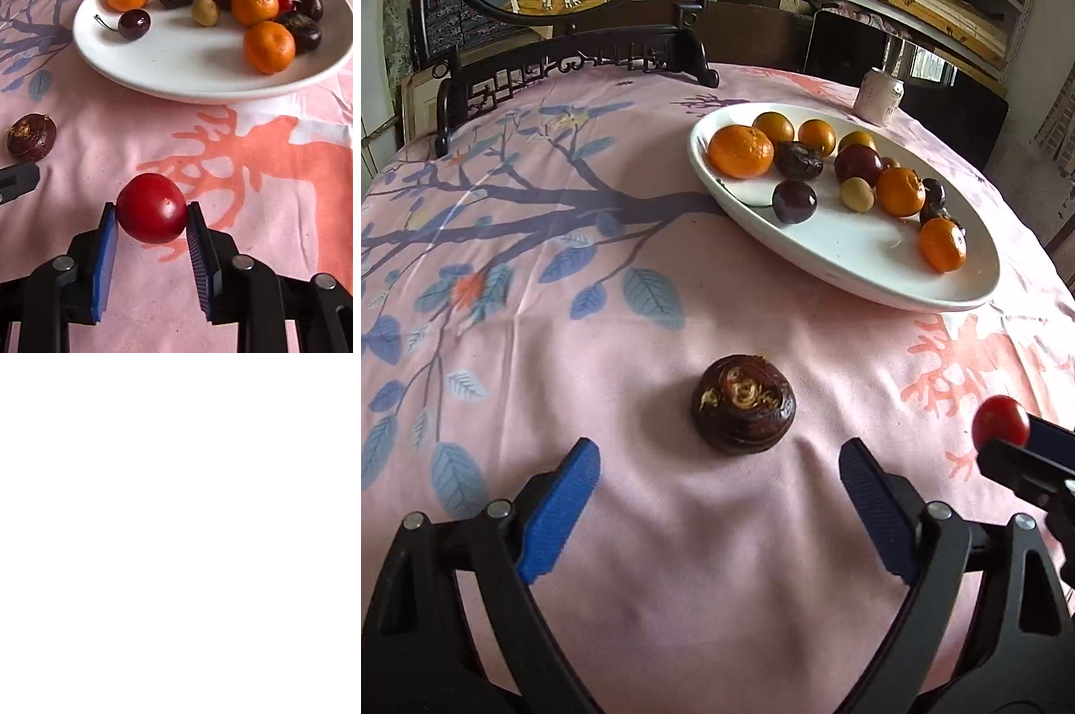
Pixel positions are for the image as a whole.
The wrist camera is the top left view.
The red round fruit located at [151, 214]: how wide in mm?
32 mm
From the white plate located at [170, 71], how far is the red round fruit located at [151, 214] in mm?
127 mm
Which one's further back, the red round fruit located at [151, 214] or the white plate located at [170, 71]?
the white plate
